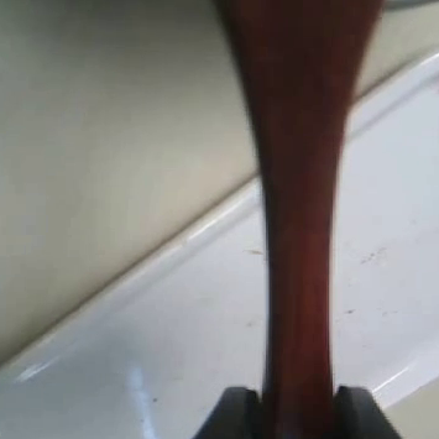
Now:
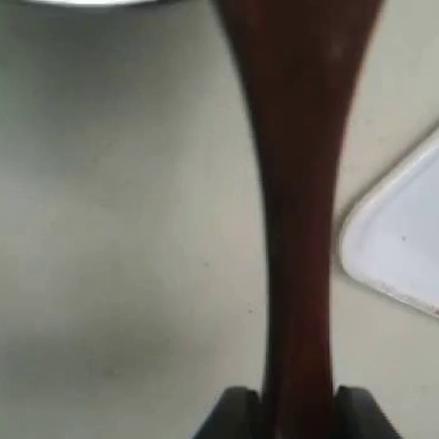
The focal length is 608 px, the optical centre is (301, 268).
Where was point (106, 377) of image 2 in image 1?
out of view
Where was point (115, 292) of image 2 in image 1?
out of view
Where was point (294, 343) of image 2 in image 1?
moved
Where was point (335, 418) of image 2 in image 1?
on the gripper
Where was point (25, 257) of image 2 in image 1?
out of view
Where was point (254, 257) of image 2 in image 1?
out of view
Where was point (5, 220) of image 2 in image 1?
out of view
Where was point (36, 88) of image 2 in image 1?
out of view
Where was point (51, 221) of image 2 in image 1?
out of view
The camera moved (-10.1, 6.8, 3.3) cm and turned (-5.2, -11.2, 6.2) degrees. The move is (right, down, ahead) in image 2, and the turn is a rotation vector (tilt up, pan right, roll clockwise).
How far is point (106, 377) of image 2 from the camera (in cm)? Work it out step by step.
In image 1: out of view, so can't triangulate
Estimated depth ≈ 25.2 cm
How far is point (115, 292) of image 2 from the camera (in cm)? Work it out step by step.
In image 1: out of view, so can't triangulate
Estimated depth ≈ 21.5 cm
